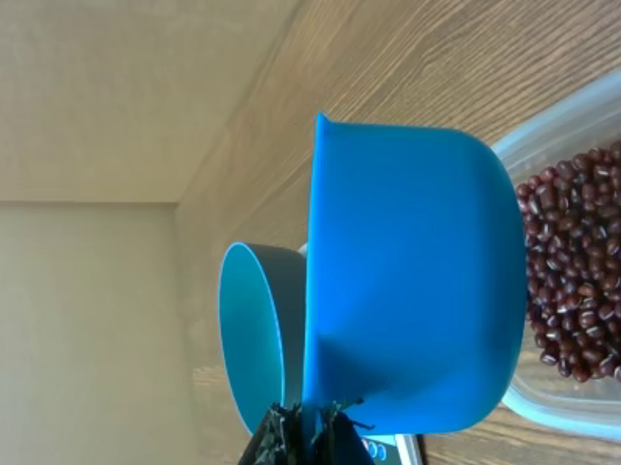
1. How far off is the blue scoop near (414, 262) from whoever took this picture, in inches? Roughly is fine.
about 4 inches
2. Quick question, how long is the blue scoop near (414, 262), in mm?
about 68 millimetres
